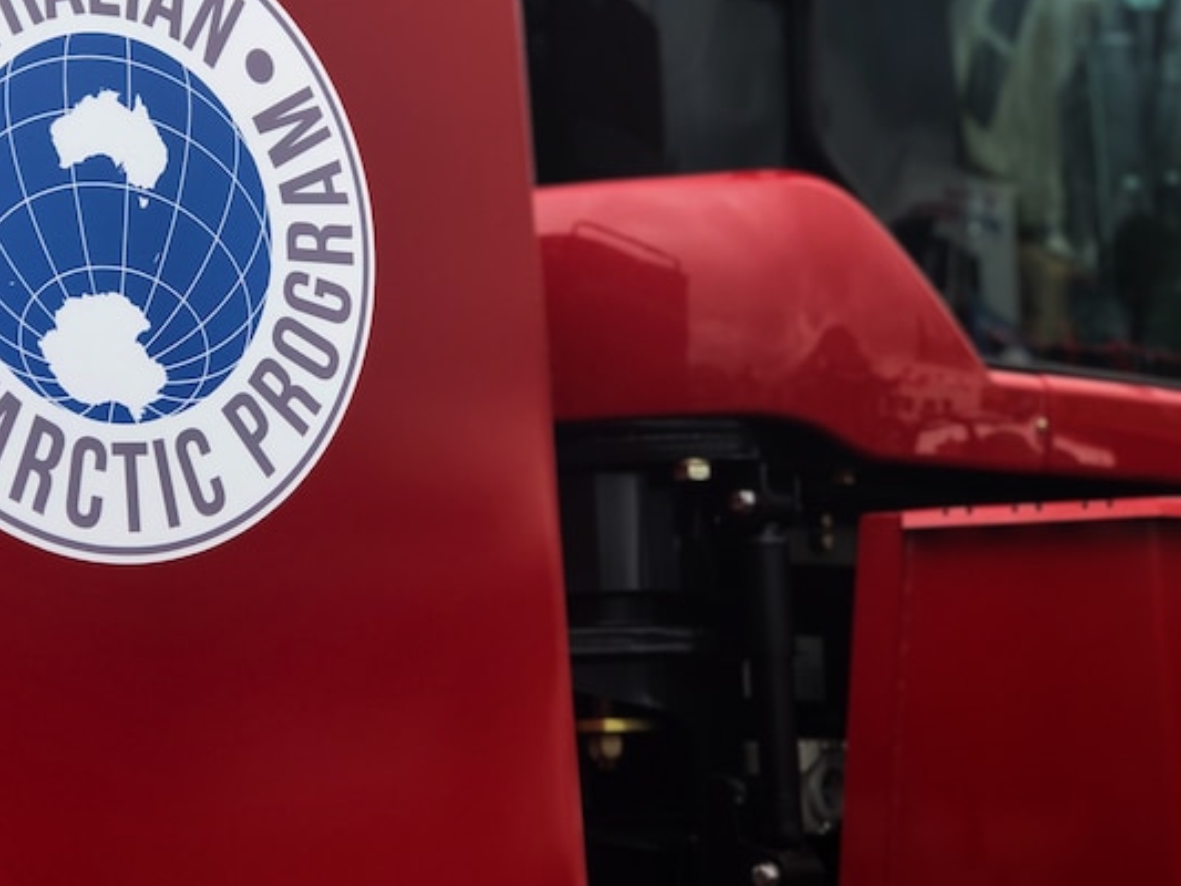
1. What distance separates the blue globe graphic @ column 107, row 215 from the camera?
191 centimeters
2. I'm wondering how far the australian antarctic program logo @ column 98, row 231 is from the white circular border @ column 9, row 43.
12 centimeters
